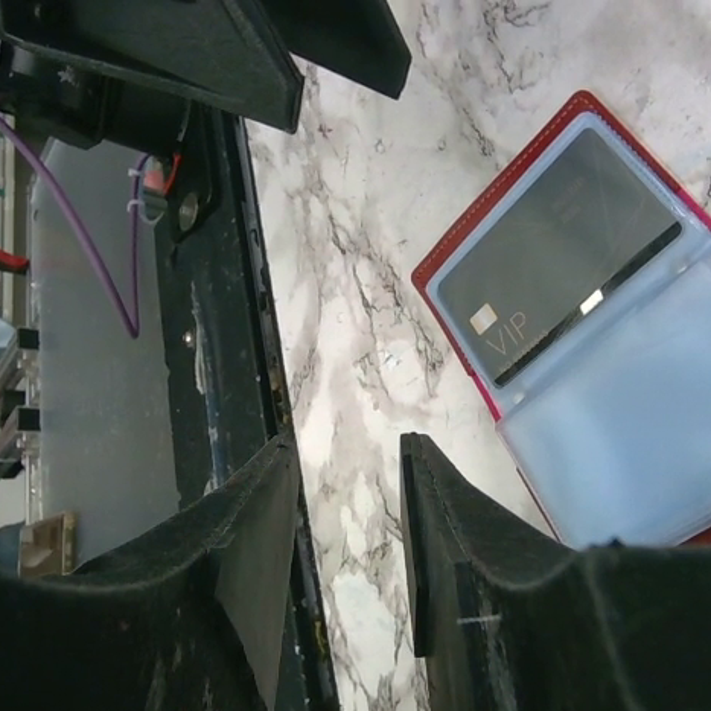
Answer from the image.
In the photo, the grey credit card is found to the right of the gripper.
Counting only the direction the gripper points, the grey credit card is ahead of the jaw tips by 92 mm.
